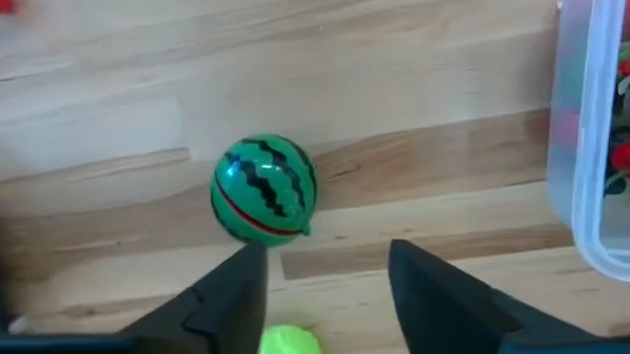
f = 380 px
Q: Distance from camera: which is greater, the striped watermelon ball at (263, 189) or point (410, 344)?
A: the striped watermelon ball at (263, 189)
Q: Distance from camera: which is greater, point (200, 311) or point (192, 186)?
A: point (192, 186)
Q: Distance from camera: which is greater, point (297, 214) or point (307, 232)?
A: point (307, 232)
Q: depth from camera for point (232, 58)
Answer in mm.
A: ~240 millimeters
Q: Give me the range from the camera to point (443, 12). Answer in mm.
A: ~231 millimeters
